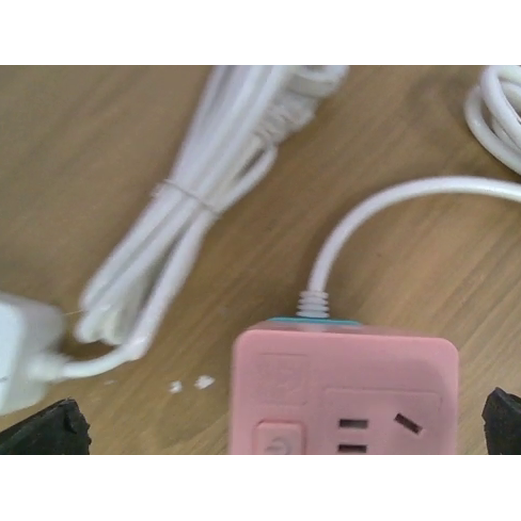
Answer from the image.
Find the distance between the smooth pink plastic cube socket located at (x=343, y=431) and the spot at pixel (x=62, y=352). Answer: 15.0 cm
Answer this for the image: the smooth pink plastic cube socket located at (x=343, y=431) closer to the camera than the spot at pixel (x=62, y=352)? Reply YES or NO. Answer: YES
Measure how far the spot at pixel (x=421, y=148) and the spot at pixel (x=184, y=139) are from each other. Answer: 11.7 cm
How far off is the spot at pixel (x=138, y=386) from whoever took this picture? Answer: 19.7 cm
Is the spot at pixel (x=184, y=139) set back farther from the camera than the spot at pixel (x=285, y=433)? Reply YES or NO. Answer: YES
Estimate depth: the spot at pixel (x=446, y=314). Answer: 19.3 cm
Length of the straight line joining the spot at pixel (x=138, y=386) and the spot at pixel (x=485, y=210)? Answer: 18.7 cm
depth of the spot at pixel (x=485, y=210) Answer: 19.8 cm
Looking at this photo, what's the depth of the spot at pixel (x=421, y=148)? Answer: 20.4 cm
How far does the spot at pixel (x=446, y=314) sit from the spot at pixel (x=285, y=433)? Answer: 12.3 cm
